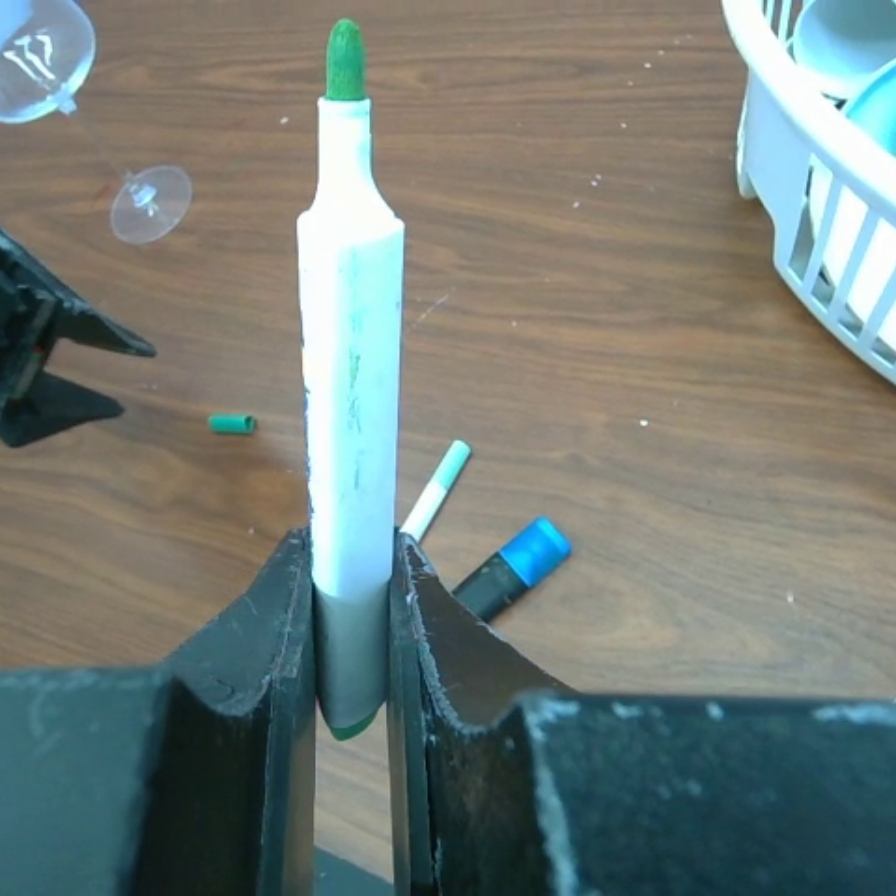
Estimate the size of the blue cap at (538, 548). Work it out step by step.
Real size ≈ 3.4 cm
Edges: (513, 572), (559, 530)
Size in the image = √((559 - 513)² + (572 - 530)²) = 62 px
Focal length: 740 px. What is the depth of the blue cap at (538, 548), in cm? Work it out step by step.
Distance from the camera = focal length × real size / size in the image = 740 × 3.4 / 62 = 40.6 cm
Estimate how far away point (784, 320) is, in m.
0.42
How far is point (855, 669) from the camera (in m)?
0.35
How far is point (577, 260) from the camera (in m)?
0.48
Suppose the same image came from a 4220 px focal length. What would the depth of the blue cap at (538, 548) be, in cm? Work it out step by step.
Distance from the camera = focal length × real size / size in the image = 4220 × 3.4 / 62 = 231.4 cm
